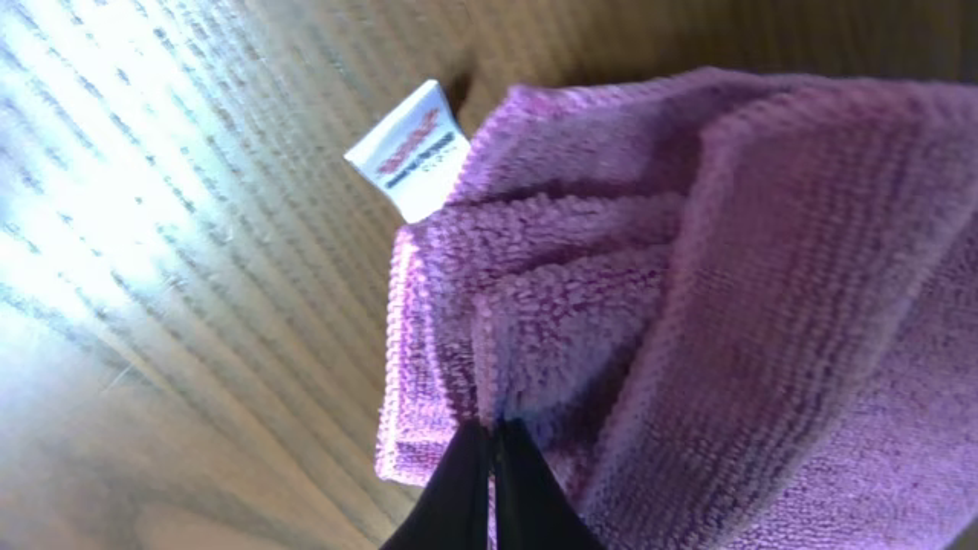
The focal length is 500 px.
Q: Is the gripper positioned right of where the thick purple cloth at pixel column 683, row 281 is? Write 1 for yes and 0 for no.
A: 0
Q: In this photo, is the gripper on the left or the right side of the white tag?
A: Right.
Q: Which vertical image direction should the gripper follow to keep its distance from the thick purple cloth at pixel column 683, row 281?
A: Down.
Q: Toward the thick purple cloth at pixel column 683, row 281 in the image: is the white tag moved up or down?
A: Down.
